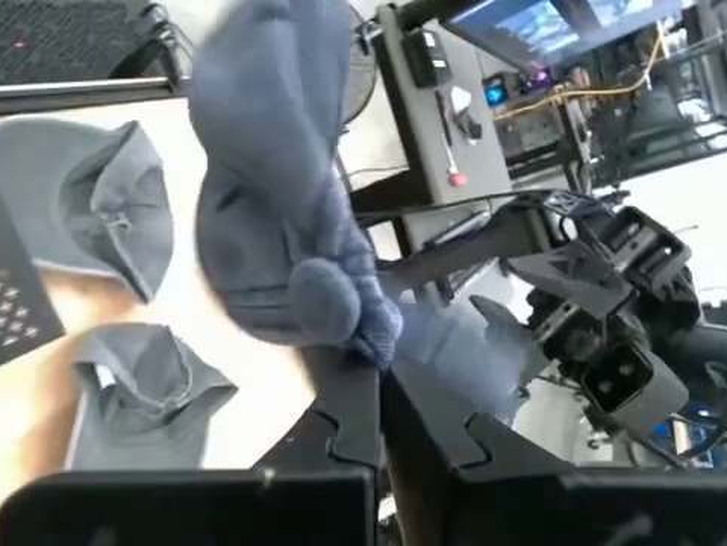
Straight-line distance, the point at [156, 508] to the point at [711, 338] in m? ~0.427 m
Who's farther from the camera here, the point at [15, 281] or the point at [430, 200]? the point at [430, 200]
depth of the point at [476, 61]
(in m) ~1.472 m
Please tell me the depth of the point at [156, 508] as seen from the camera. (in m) ~0.035 m
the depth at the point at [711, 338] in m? ~0.368 m
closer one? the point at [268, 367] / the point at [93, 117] the point at [93, 117]
